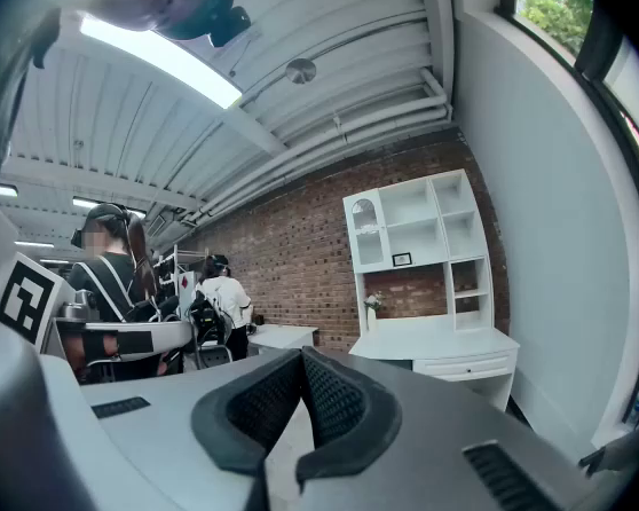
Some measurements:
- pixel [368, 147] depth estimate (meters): 1.68
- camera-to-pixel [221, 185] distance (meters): 2.40
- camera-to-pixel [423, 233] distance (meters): 1.37
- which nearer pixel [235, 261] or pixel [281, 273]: pixel [281, 273]
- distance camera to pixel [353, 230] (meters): 1.38
